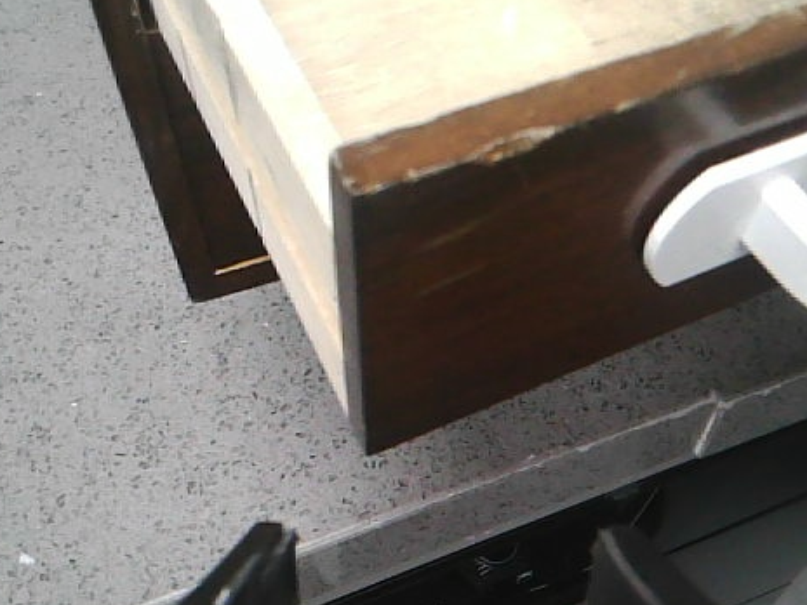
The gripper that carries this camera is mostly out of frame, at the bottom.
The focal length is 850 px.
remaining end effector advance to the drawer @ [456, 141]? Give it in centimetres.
2.9 cm
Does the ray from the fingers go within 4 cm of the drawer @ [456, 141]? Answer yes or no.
no
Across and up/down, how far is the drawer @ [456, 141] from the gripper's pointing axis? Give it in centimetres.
right 0.2 cm, up 5.5 cm
